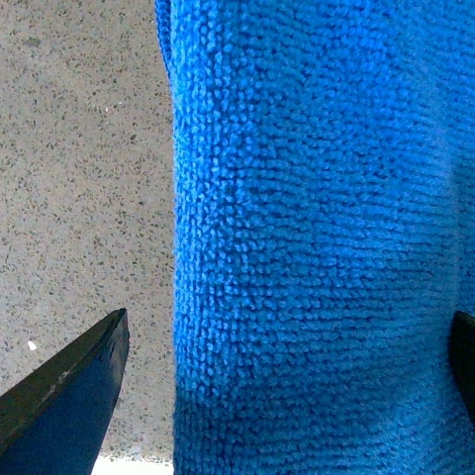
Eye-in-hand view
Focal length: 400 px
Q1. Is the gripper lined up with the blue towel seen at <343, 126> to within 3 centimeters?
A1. nope

